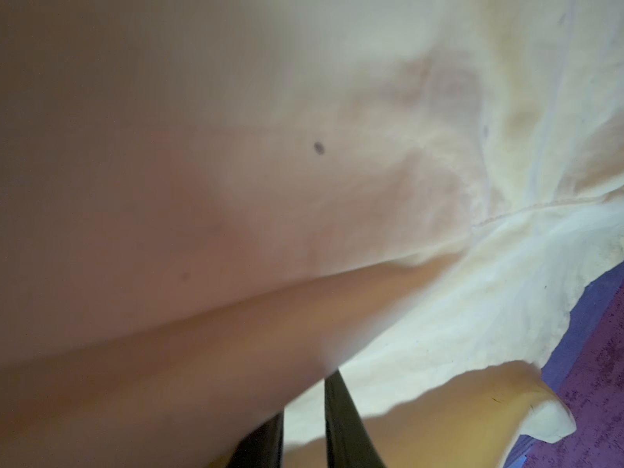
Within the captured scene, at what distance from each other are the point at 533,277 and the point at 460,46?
0.546 ft

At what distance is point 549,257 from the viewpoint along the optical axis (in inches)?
6.87

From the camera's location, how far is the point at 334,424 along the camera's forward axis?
2.70 inches

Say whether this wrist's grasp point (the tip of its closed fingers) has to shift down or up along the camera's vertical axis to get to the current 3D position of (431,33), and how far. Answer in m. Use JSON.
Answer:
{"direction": "up", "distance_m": 0.100}

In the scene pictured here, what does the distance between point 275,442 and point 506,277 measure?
14.9 centimetres

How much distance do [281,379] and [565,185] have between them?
171mm

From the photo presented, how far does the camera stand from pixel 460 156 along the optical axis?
0.298 ft

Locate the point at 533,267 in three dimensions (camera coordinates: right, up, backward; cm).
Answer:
(13.8, -1.9, -16.8)

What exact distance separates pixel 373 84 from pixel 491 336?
19.6cm

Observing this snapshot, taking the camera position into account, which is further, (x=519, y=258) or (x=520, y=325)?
(x=520, y=325)

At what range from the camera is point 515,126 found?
0.10 meters

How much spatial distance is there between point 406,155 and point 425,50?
25 millimetres

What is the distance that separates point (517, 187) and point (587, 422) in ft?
2.17

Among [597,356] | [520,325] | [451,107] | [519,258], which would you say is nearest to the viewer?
[451,107]

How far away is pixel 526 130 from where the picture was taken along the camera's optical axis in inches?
4.12

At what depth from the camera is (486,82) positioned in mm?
86

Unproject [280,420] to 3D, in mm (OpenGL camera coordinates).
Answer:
(-10, -53, -80)

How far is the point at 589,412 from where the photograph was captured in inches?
19.67

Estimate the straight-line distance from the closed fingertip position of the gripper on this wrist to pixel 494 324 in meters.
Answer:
0.16

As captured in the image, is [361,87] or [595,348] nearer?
[361,87]

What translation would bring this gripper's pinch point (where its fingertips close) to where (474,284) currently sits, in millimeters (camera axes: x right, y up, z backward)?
(84, 27, -40)

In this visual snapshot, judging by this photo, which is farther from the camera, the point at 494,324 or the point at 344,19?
the point at 494,324

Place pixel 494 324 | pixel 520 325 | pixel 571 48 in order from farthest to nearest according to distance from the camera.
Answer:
pixel 520 325 → pixel 494 324 → pixel 571 48

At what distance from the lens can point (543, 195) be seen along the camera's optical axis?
5.37 inches

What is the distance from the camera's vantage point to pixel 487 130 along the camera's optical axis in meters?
0.10

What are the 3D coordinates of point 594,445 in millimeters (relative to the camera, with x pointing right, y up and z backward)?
(510, -357, -492)

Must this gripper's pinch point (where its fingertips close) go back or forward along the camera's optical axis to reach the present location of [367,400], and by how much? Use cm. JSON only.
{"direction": "forward", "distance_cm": 4.9}
